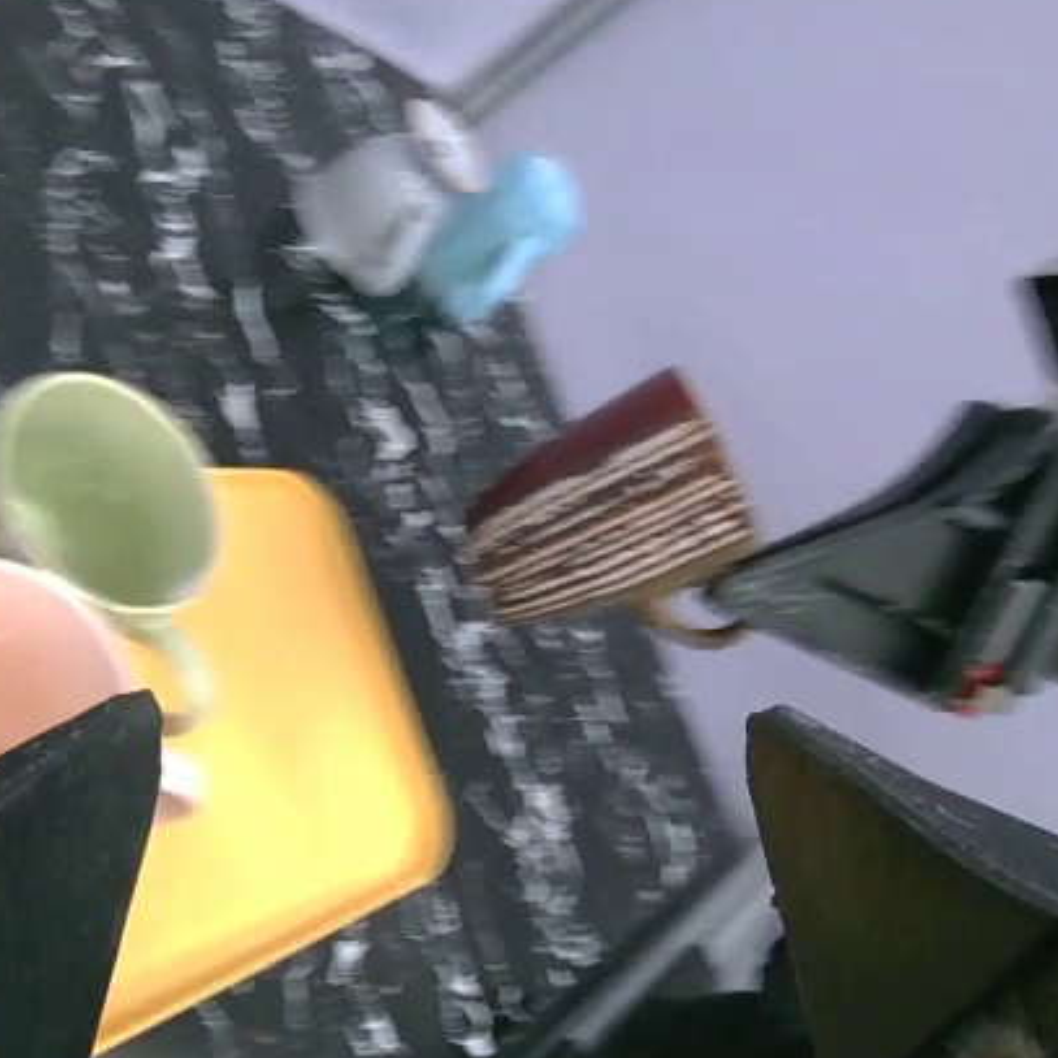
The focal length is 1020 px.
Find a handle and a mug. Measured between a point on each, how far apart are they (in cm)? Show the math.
Handle: at (703, 638), depth: about 35.5 cm
Mug: at (627, 508), depth: about 31.3 cm
Gap across the image: about 5.3 cm
Depth gap = 35.5 - 31.3 = 4.2 cm
Total distance = sqrt(gap across the image^2 + depth gap^2) = sqrt(5.3^2 + 4.2^2) = 6.8 cm
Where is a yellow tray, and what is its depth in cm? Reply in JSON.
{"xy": [321, 822], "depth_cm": 47.3}
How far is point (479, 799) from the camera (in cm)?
57.6
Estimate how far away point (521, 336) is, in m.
0.847
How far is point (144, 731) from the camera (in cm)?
14.0
